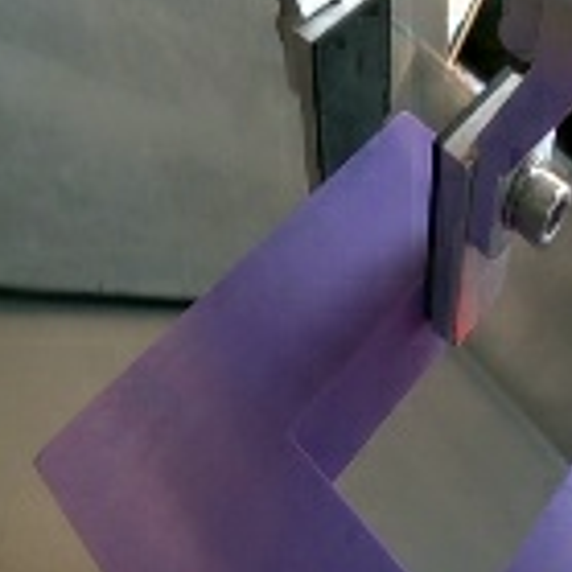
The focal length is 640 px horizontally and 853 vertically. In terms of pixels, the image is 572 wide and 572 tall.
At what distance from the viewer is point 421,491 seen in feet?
1.163

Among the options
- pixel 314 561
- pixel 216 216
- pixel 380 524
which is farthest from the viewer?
pixel 216 216

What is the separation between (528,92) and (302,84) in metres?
0.073

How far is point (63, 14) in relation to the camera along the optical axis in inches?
12.91

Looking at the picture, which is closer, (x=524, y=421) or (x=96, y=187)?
(x=96, y=187)

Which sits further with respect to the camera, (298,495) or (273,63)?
(273,63)

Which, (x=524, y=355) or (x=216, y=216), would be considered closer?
(x=216, y=216)

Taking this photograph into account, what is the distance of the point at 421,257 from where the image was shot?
0.624 feet

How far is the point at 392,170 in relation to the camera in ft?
0.684

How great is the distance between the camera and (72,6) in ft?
1.093

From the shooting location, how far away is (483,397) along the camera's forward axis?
0.519m

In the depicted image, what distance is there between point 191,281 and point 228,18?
5.43 inches

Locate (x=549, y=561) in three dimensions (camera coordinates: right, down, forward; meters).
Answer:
(0.062, 0.048, 0.141)

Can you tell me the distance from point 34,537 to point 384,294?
12.5 cm

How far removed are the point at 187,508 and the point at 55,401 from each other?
0.120 meters

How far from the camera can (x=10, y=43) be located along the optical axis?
0.304 metres

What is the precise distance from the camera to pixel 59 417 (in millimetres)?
253

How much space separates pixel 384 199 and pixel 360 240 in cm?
1.5

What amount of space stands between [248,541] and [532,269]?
1.532 ft

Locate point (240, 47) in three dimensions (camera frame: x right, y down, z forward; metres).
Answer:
(-0.027, -0.112, 0.426)

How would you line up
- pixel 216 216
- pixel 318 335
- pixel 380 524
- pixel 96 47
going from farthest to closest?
pixel 216 216 → pixel 96 47 → pixel 380 524 → pixel 318 335

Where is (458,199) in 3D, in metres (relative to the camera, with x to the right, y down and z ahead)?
(0.044, -0.016, 0.161)

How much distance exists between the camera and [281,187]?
0.436 metres
